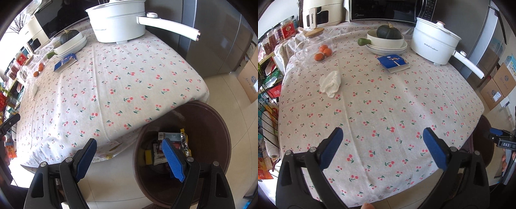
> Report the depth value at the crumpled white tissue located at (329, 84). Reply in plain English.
Its depth is about 23.1 centimeters.
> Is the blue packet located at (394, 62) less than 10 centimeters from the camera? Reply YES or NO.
NO
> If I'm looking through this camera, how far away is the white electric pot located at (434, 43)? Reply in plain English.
The depth is 31.1 centimeters.
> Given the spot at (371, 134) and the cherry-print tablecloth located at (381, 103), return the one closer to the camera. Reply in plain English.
It's the spot at (371, 134).
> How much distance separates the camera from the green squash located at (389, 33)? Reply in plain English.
The depth is 30.6 centimeters.
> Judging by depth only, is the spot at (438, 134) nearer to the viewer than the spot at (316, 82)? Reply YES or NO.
YES
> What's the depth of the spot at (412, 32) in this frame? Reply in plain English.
48.9 centimeters from the camera.
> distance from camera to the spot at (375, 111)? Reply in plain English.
22.9 centimeters, roughly.
